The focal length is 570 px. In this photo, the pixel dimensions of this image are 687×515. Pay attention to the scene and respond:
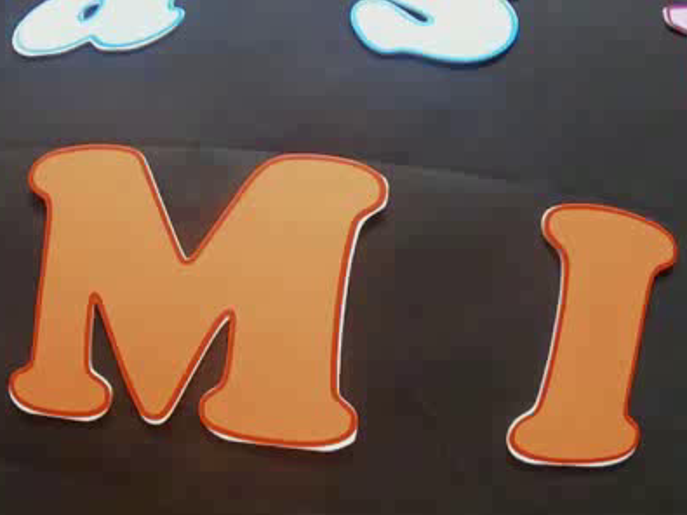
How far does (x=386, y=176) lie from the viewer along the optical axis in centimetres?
54.7

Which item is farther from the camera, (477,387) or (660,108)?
(660,108)

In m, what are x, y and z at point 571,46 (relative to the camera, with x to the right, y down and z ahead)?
(0.278, -0.321, 0.623)

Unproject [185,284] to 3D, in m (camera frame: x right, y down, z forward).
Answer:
(-0.148, 0.025, 0.511)

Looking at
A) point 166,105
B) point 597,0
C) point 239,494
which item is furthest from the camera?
point 597,0

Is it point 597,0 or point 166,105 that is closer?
point 166,105

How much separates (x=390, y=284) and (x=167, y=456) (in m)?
0.286

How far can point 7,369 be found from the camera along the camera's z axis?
48.9 centimetres

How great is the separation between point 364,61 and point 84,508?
2.006ft

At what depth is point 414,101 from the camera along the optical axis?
57.6 centimetres

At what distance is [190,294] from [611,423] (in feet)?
1.495

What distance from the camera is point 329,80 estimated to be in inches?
22.61

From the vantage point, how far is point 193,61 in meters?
0.573

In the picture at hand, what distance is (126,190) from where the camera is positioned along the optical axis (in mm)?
525

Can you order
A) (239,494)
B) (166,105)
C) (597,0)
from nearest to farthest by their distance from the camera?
(239,494) → (166,105) → (597,0)

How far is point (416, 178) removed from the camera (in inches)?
21.66

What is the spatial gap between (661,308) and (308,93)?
18.21 inches

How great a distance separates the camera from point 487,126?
1.895ft

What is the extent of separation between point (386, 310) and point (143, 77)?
390mm

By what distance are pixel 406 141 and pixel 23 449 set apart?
531mm

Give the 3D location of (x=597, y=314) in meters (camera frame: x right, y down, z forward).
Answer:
(0.264, 0.055, 0.538)

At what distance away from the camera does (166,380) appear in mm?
494

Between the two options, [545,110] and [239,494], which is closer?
[239,494]
